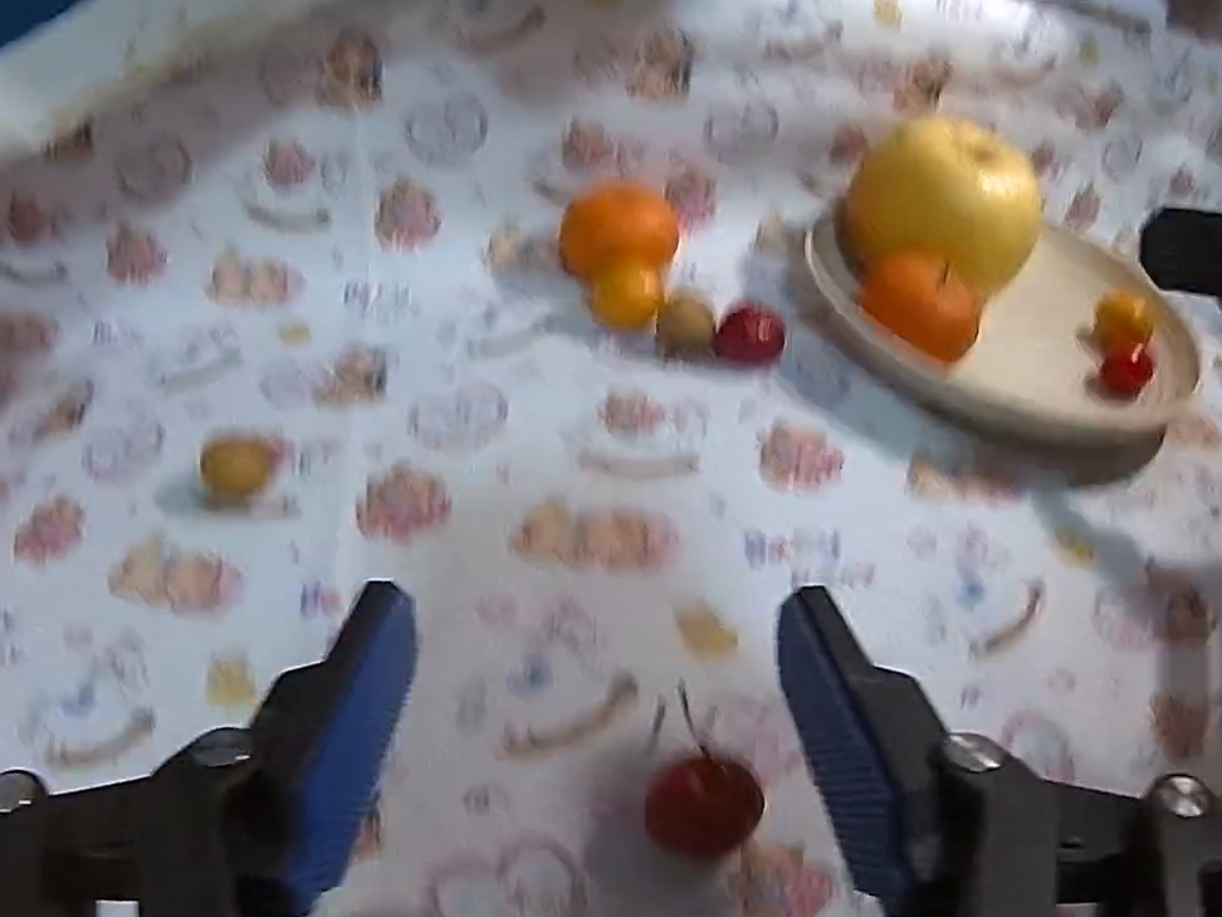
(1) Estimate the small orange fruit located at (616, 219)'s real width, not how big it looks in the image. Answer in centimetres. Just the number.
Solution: 5.1
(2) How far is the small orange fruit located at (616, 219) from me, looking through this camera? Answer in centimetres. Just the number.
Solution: 31.8
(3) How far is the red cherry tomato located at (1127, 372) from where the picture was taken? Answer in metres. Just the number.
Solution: 0.269
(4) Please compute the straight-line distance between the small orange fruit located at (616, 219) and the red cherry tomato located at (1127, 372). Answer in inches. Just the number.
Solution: 9.1
